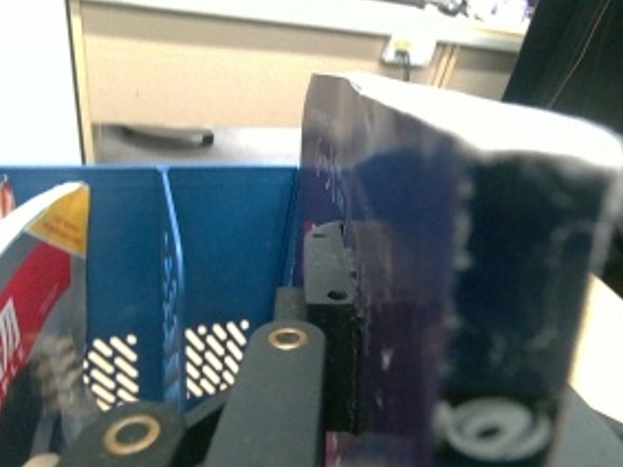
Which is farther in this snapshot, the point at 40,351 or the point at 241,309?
the point at 241,309

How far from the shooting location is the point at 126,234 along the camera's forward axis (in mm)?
279

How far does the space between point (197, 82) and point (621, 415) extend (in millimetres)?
1299

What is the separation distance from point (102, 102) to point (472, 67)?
1.249 meters

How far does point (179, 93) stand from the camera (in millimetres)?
1423

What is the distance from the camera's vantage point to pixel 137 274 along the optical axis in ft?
0.985

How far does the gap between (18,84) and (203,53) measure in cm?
49.7

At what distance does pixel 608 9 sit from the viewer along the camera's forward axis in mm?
1331

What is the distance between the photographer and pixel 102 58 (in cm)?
129.5

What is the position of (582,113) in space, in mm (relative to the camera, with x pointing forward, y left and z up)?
(1532, -874, 387)

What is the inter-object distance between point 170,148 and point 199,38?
0.727 m

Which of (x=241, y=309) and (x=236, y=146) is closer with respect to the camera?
(x=241, y=309)

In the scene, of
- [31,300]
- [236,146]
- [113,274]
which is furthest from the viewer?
[236,146]

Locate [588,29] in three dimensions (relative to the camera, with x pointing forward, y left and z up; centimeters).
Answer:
(136.6, -79.9, 58.7)

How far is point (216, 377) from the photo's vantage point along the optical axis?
1.281 ft

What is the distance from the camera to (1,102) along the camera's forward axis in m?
1.267

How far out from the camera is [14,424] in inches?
8.48

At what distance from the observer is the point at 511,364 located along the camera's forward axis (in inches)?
1.75

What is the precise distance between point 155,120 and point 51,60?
312mm

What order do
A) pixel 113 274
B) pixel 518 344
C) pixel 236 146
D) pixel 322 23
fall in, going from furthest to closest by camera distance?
pixel 236 146 > pixel 322 23 > pixel 113 274 > pixel 518 344

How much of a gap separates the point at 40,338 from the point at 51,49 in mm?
1242

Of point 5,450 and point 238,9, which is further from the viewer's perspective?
point 238,9

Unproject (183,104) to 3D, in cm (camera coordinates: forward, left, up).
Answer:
(144.9, 38.9, 39.2)
